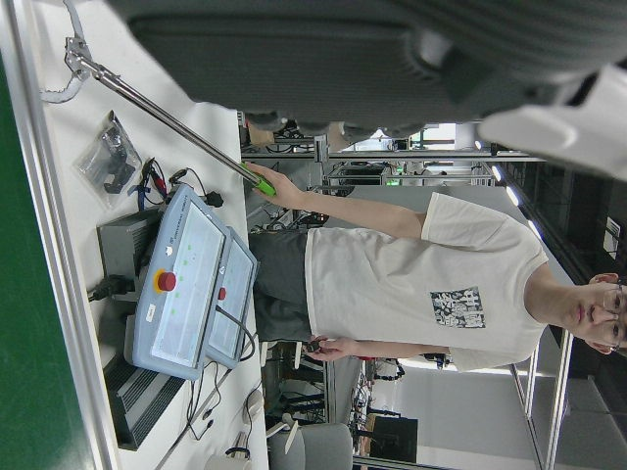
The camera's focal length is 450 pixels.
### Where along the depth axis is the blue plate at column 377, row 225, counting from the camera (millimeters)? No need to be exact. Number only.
Not in this picture.

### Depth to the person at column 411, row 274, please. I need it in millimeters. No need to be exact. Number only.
1130

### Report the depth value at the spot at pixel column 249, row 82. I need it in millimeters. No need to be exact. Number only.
92

